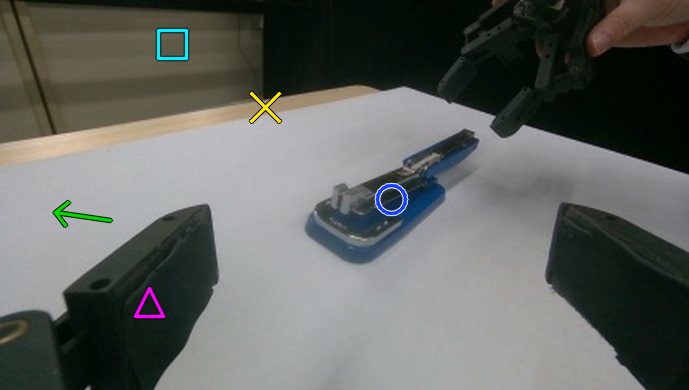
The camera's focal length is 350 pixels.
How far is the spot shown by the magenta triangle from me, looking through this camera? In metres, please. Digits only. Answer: 0.064
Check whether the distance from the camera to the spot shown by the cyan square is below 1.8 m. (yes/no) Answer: Yes
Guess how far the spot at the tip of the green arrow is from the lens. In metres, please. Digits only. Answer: 0.235
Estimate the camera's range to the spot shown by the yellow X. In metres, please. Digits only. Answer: 0.504
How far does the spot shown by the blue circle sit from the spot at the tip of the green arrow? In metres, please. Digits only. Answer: 0.230
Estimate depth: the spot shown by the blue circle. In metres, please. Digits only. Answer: 0.263
